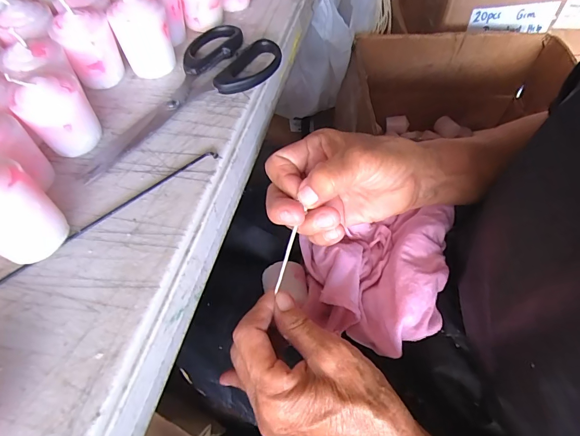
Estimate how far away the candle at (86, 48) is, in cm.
25.6
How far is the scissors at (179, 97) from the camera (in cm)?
25.5
